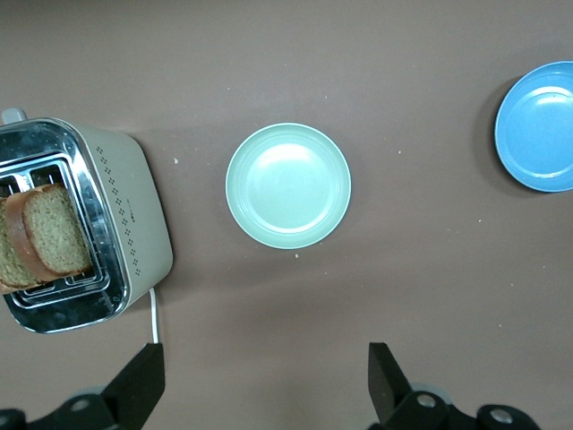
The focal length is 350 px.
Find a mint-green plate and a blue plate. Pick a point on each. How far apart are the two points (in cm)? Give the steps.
Mint-green plate: pixel (287, 184), depth ≈ 56.3 cm
Blue plate: pixel (534, 124), depth ≈ 54.2 cm
Gap across the image ≈ 39.9 cm
Depth gap = 56.3 - 54.2 = 2.1 cm
Straight-line distance = sqrt(gap across the image^2 + depth gap^2) = sqrt(39.9^2 + 2.1^2) = 40.0 cm
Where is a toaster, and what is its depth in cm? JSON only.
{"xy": [100, 165], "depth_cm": 41.1}
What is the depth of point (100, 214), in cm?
39.9
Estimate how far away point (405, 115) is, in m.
0.553
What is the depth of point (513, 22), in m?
0.532
